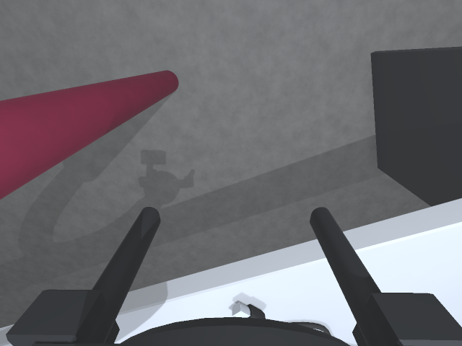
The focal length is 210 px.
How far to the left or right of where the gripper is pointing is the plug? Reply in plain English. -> Something like 1.6 centimetres right.
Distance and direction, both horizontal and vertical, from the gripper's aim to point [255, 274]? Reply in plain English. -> Move 2.5 centimetres right and 12.9 centimetres down.
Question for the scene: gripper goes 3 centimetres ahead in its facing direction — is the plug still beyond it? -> Yes.
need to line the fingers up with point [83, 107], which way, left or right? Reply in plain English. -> Left, I think.
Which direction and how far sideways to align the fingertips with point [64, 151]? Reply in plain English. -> Around 22.2 centimetres left.
